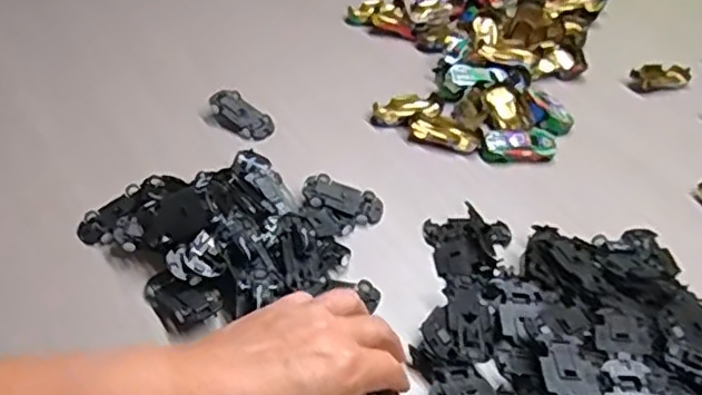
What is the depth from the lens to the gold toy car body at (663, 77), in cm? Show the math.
Edge pixels: (627, 81), (691, 73)
Actual span parallel to the image plane ≈ 6.5 cm
Apparent span = sqrt((691 - 627)^2 + (81 - 73)^2) = 64 px
Focal length ≈ 690 px
Depth = focal length * actual span / apparent span = 690 * 6.5 / 64 = 70.1 cm
